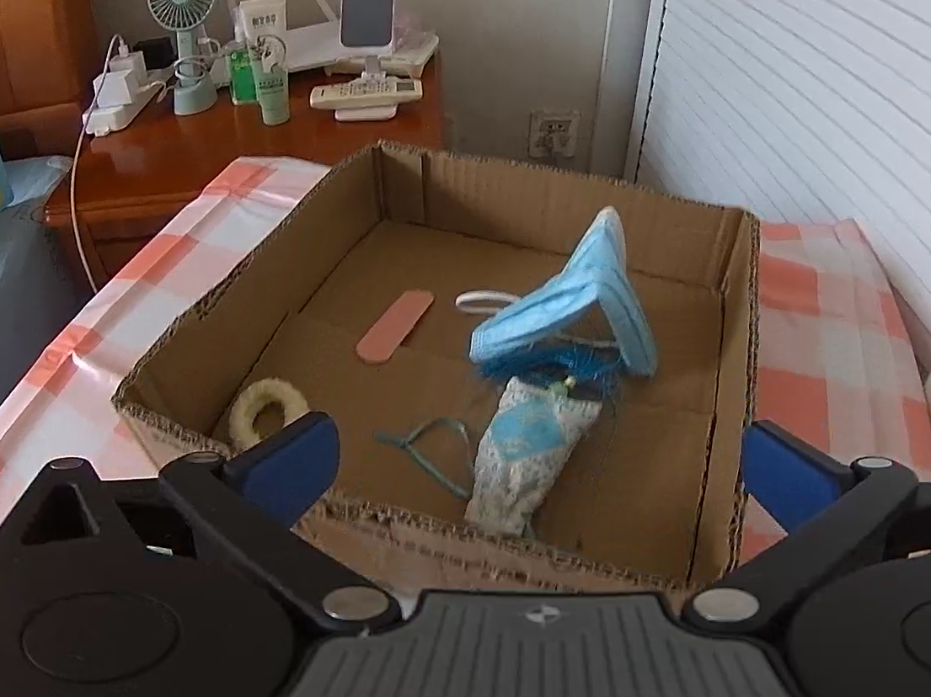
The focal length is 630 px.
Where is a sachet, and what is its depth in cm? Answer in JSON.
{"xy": [527, 445], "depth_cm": 26.4}
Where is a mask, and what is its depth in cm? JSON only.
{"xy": [564, 311], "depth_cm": 28.0}
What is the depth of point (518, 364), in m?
0.328
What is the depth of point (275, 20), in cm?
62.2
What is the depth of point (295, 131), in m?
0.681
